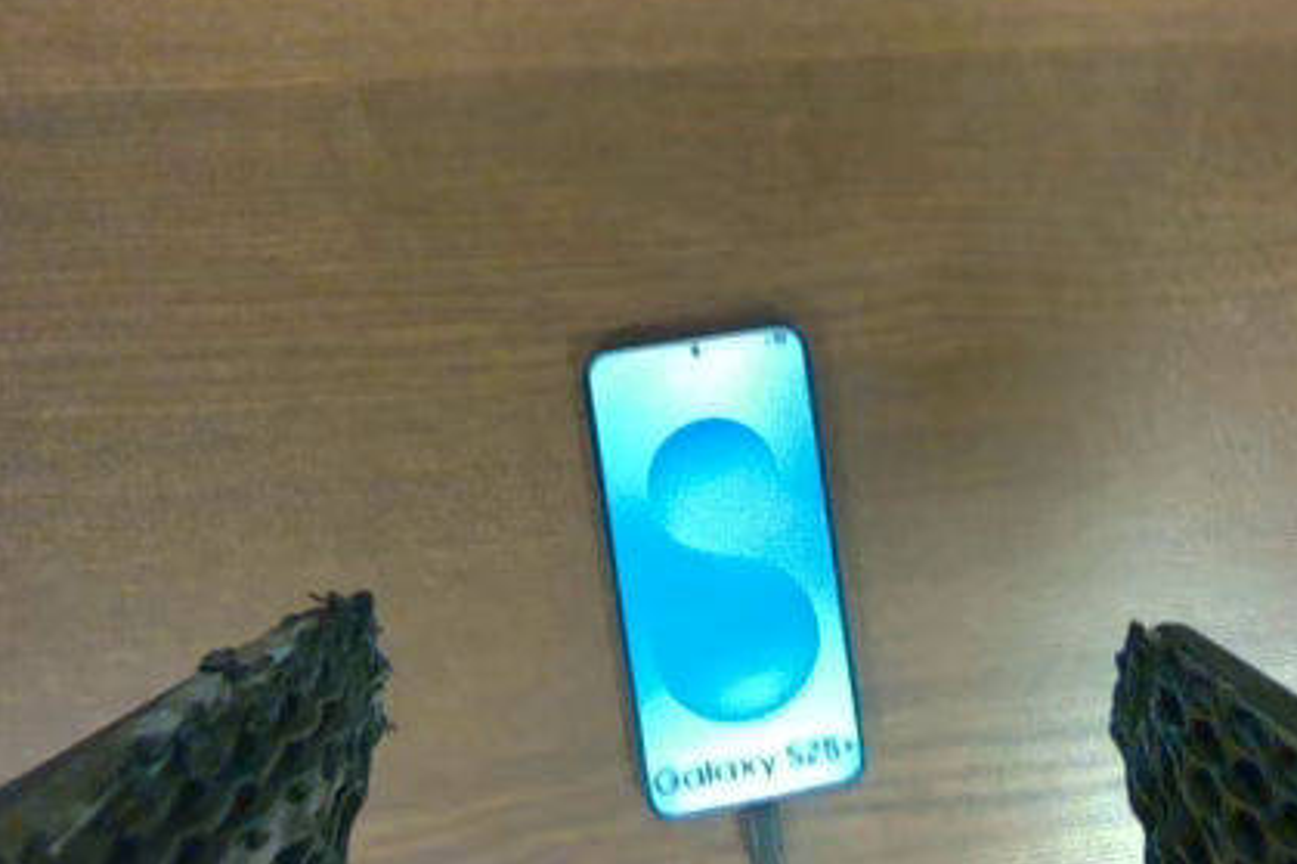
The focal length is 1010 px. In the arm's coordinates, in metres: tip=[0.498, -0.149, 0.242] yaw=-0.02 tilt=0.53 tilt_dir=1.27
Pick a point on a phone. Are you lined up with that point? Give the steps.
Phone: at (707, 422)
Spot straight below the gripper: (645, 457)
Error right in the picture ≈ 0.021 m
Error up in the picture ≈ 0.011 m
Picture right, in the arm's axes = (cos(yaw), sin(yaw)) = (cos(-0.02), sin(-0.02)) = (1.000, -0.020)
Picture up, in the arm's axes = (-sin(yaw), cos(yaw)) = (0.020, 1.000)
Move = error right * picture right + error up * picture up = 0.021 * (1.000, -0.020) + 0.011 * (0.020, 1.000) = (0.021, 0.011) m
New position = tip + move = (0.498, -0.149) + (0.021, 0.011) = (0.519, -0.138) m
Distance to move = sqrt(0.021^2 + 0.011^2) = 0.024 m
Lined up (within 0.02 m)? 0.024 >= 0.02, so no
